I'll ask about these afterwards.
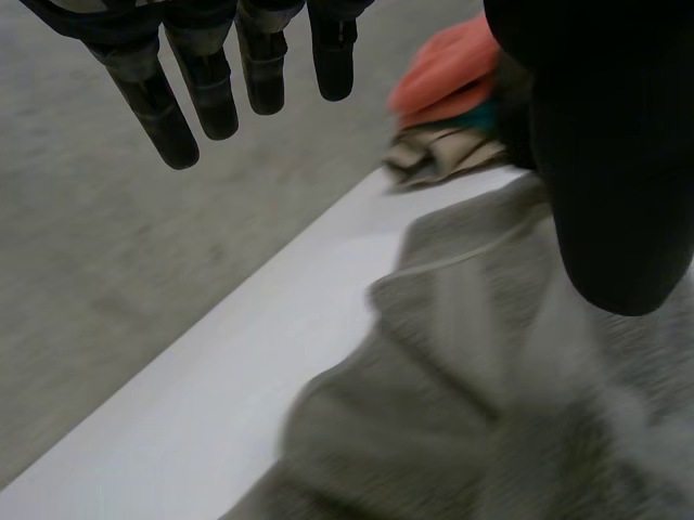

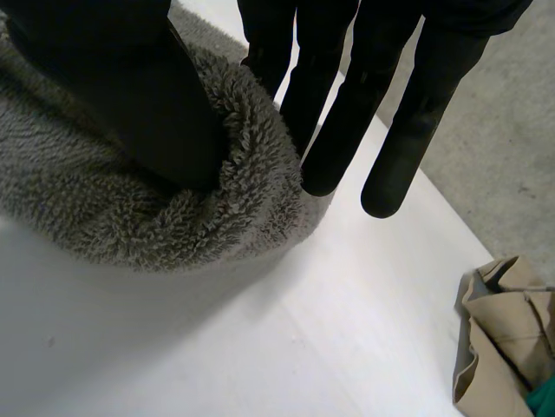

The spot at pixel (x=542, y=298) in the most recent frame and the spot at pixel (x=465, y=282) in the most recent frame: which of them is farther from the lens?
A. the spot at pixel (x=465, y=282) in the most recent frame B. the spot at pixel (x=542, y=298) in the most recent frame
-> A.
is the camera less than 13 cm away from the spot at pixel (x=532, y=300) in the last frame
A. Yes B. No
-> B.
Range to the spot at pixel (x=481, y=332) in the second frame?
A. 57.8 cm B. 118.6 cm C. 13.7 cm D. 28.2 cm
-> D.
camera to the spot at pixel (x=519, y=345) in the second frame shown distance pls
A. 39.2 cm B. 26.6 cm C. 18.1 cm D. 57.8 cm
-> B.
